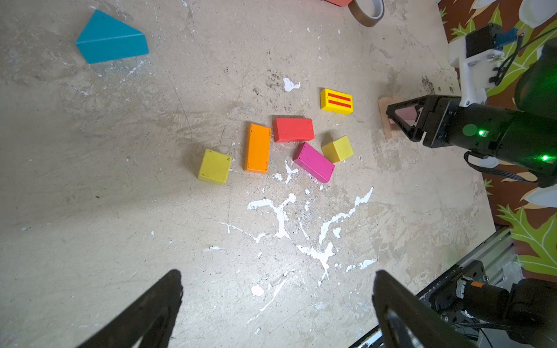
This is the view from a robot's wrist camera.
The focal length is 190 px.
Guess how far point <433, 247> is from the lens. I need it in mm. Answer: 398 mm.
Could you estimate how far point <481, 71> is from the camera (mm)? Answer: 257 mm.
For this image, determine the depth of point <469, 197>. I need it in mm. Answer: 484 mm.
